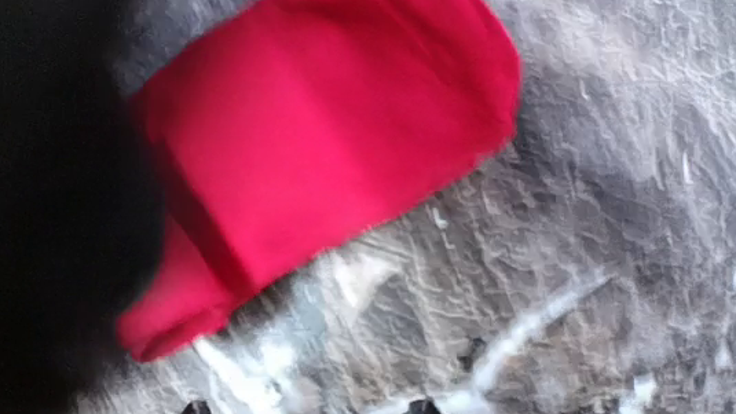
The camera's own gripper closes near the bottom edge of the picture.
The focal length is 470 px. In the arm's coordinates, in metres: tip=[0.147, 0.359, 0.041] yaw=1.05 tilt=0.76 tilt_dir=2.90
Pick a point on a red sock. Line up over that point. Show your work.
Red sock: pixel (361, 90)
Where the gripper would land: (346, 374)
Error right in the picture ≈ 0.005 m
Error up in the picture ≈ 0.069 m
Picture right, in the arm's axes = (cos(yaw), sin(yaw)) = (cos(1.05), sin(1.05)) = (0.498, 0.867)
Picture up, in the arm's axes = (-sin(yaw), cos(yaw)) = (-0.867, 0.498)
Move = error right · picture right + error up · picture up = 0.005 · (0.498, 0.867) + 0.069 · (-0.867, 0.498) = (-0.057, 0.039) m
Goal = tip + move = (0.147, 0.359) + (-0.057, 0.039) = (0.090, 0.398) m
Length of the move = √((-0.057)² + 0.039²) = 0.069 m
Lined up before moving (within 0.02 m)? 0.069 ≥ 0.02, so no
